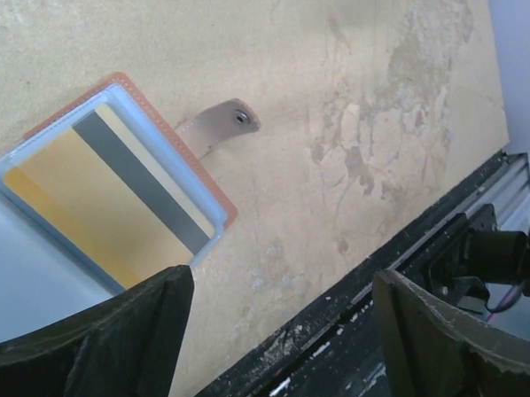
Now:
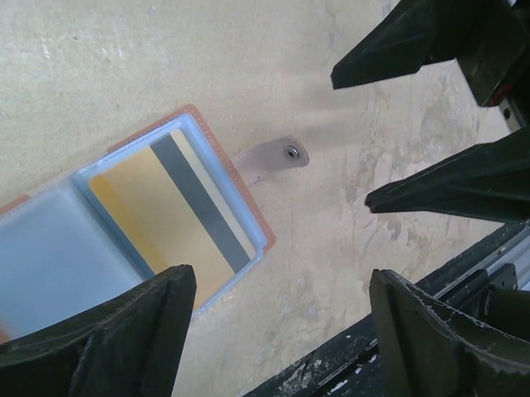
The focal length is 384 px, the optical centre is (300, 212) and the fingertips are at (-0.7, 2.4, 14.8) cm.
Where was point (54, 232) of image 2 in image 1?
out of view
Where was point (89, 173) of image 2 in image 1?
[2, 167]
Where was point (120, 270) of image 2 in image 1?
[62, 270]
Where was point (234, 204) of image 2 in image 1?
[184, 180]
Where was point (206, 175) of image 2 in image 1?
[147, 153]
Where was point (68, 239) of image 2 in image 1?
out of view
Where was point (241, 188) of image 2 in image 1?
[191, 161]
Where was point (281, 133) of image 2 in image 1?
[231, 93]
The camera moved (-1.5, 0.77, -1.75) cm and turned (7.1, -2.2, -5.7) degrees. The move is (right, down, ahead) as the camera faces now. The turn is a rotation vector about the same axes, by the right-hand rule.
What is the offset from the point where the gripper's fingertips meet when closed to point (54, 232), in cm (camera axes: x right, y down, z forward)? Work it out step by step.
Match in image 1: out of view, so can't triangulate
Depth: about 15.9 cm
Right of the camera = (x - centre x) * depth / focal length = (54 - 300) * 15.9 / 384 = -10.2 cm
Down from the camera = (y - centre y) * depth / focal length = (232 - 212) * 15.9 / 384 = 0.8 cm
Offset = (right, down, depth) - fingertips = (-10.2, 0.8, 15.9) - (-0.7, 2.4, 14.8) = (-9.5, -1.6, 1.1) cm
Would closing now pinch that exact spot? no
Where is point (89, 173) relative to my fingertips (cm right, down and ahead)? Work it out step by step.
Match in image 1: (2, 167)
Lens distortion: small
Without the rotation = (2, 167) rotated by (-7.1, 2.2, 5.7) degrees = (31, 188)
Shift in x = 31 - 89 = -58 px
Pixels from centre = 31 - 300 = -269 px
Depth = (focal length * move right - pixels from centre * move ahead) / shift = (384 * (-1.5) - (-269) * (-1.75)) / (-58) = (-576 - 470.75) / (-58) = -1046.75 / (-58) = 18.0 cm
Right of the camera = (x - centre x) * depth / focal length = (89 - 300) * 18.0 / 384 = -9.9 cm
Down from the camera = (y - centre y) * depth / focal length = (173 - 212) * 18.0 / 384 = -1.8 cm
Offset = (right, down, depth) - fingertips = (-9.9, -1.8, 18.0) - (-0.7, 2.4, 14.8) = (-9.2, -4.2, 3.2) cm
Would closing now pinch that exact spot? no
